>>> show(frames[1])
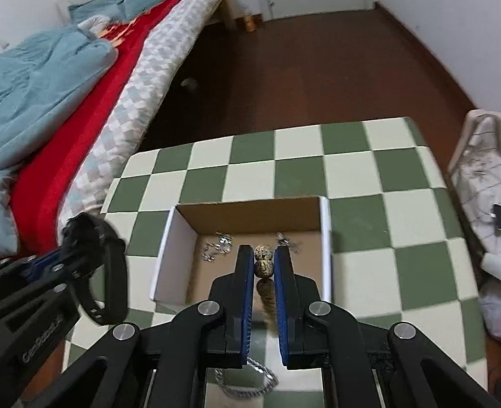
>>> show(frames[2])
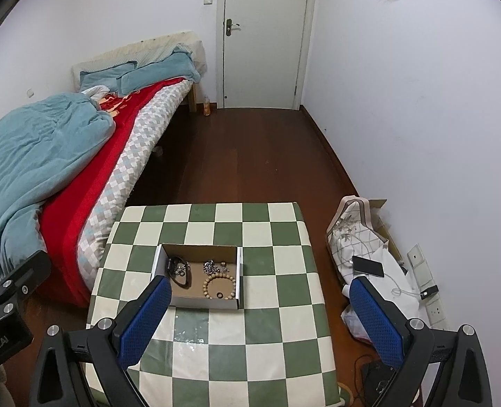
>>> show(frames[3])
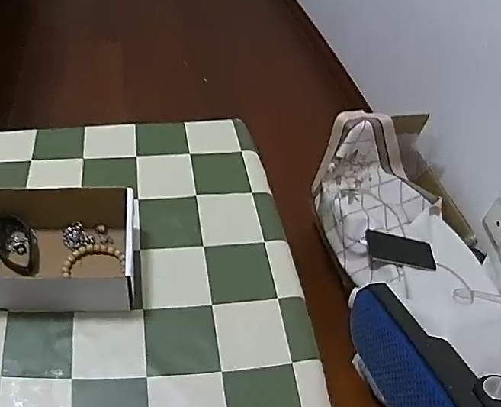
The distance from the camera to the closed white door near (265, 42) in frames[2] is 169.1 centimeters.
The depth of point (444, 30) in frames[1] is 85.9 centimeters.
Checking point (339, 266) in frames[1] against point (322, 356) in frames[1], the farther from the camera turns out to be point (339, 266) in frames[1].
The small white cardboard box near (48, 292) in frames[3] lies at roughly 43.6 centimeters from the camera.
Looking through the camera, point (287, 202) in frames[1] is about 29.5 centimeters away.
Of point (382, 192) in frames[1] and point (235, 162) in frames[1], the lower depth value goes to point (382, 192) in frames[1].
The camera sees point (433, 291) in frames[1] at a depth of 25.2 centimeters.
